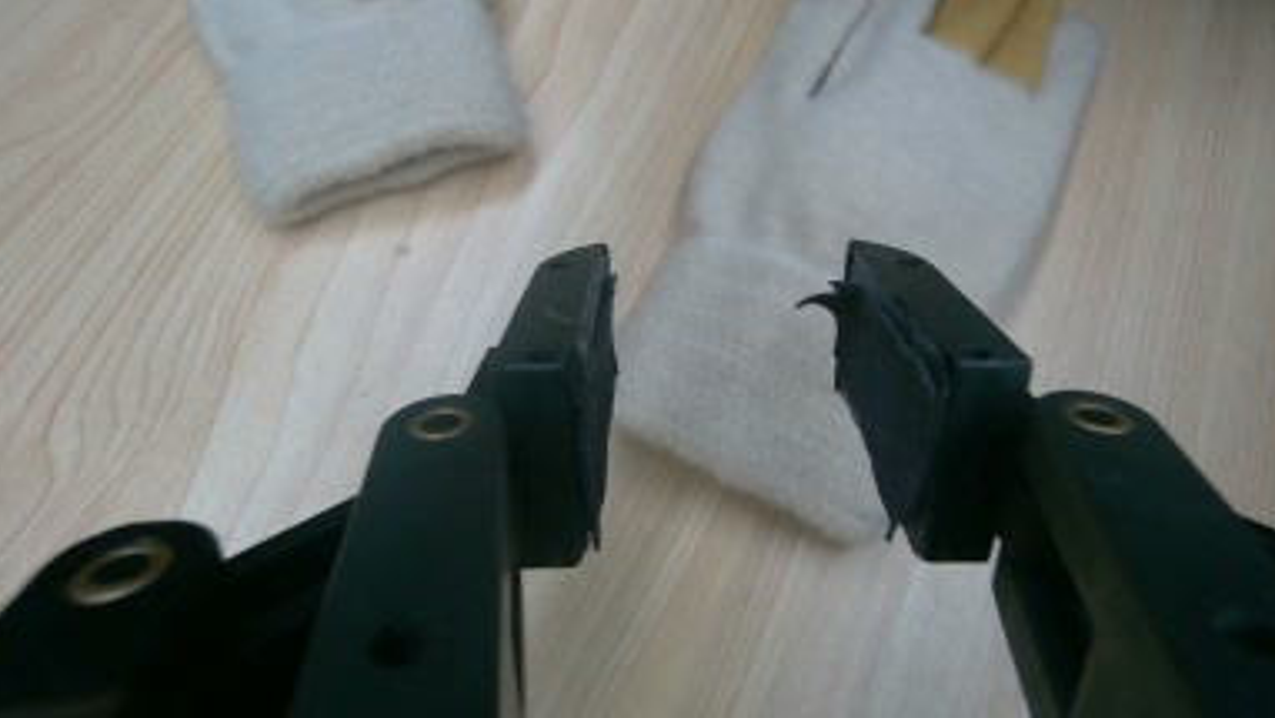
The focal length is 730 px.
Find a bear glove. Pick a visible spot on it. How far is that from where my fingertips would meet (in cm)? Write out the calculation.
Where the fingertips would meet: pixel (746, 359), depth ~ 11.2 cm
Bear glove: pixel (365, 71), depth ~ 19.4 cm
Forward = object depth - fingertip depth = 19.4 - 11.2 = 8.2 cm
Right of the fingertips ~ -9.5 cm
Down from the fingertips ~ -7.3 cm
Distance = sqrt(forward**2 + right**2 + down**2) = sqrt(8.2**2 + (-9.5)**2 + (-7.3)**2) = 14.5 cm
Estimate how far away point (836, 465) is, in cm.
15.8
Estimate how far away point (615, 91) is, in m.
0.218
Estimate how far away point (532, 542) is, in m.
0.083
